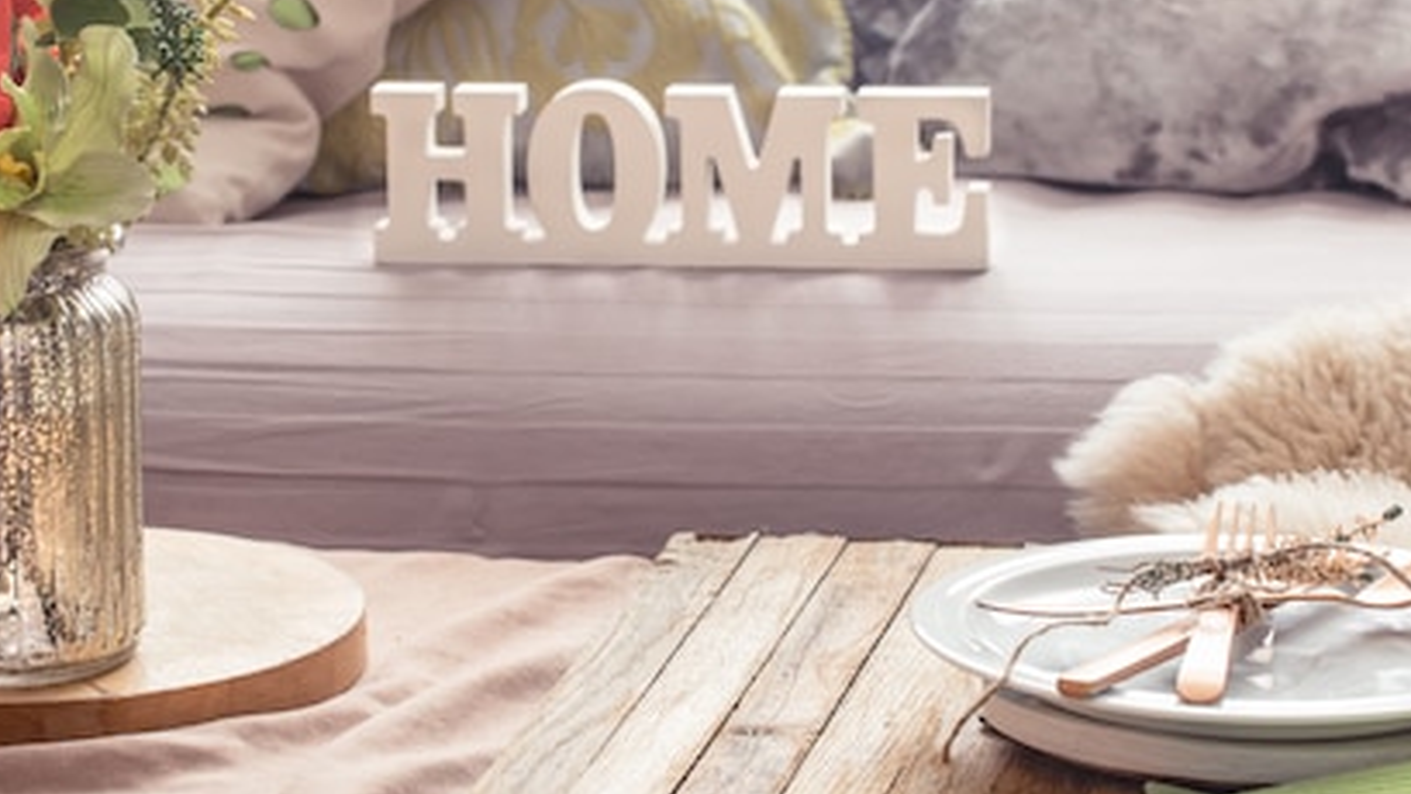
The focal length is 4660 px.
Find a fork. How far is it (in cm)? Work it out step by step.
Position in the image: (1222, 616)
Opposite edges: (1195, 702), (1247, 505)
Size in the image = √((1247 - 1195)² + (702 - 505)²) = 204 px
True size ≈ 7.3 cm
Distance from the camera = focal length × true size / size in the image = 4660 × 7.3 / 204 = 166.8 cm
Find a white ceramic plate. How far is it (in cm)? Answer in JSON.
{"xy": [1274, 661], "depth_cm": 169.9}
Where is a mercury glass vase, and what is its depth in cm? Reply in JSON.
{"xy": [1, 478], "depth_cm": 185.3}
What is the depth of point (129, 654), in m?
1.916
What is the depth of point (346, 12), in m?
2.760
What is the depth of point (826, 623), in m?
1.833
